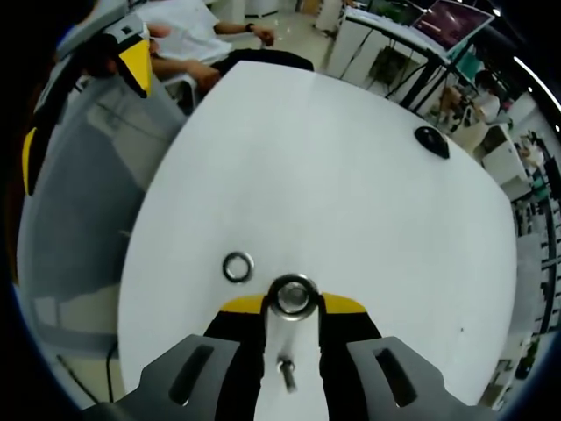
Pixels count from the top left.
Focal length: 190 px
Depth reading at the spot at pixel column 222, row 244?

~7.8 in

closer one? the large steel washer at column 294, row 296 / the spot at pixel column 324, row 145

the large steel washer at column 294, row 296

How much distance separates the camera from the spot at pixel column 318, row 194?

~8.9 in

